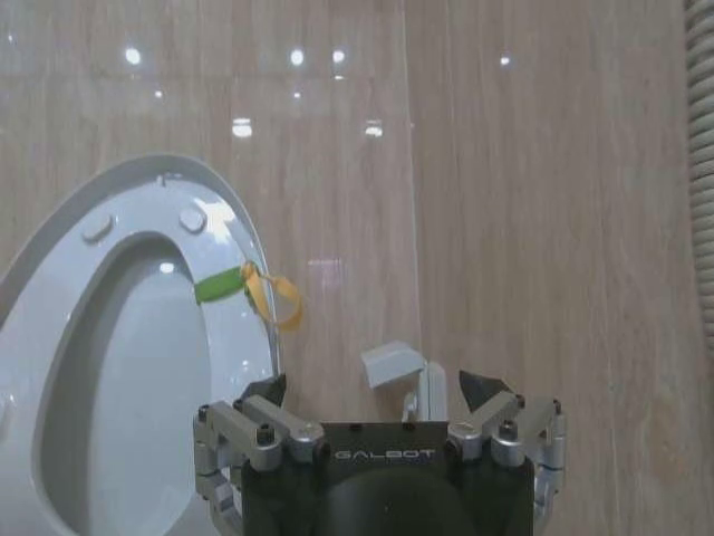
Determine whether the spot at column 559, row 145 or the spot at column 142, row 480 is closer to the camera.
the spot at column 559, row 145
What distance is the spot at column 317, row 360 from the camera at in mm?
797 mm
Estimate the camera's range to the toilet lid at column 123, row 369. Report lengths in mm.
497 mm
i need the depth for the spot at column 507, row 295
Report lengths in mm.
483 mm
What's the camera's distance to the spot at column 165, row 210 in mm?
520 mm
